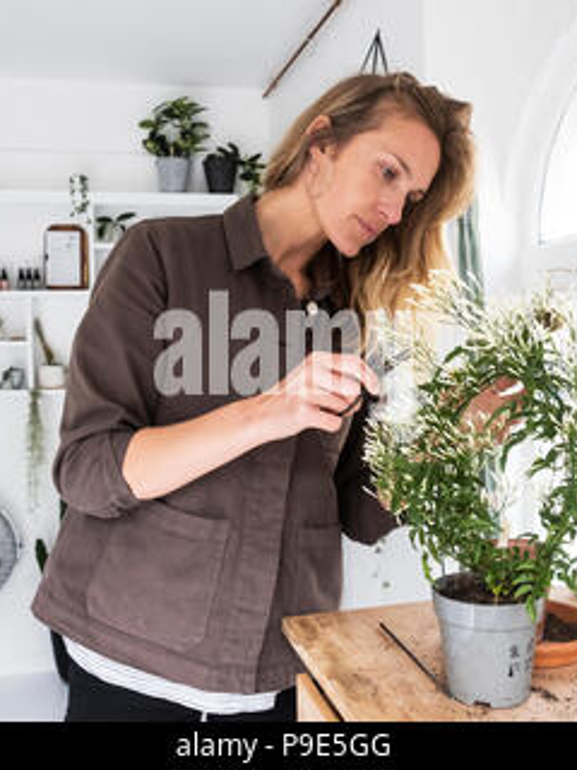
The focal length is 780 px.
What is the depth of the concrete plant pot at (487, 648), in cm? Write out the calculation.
Opposite edges: (470, 572), (470, 705)
Physical size: about 13.2 cm
Size in the image = 705 - 572 = 133 px
Distance from the camera = focal length * physical size / size in the image = 780 * 13.2 / 133 = 77.4 cm
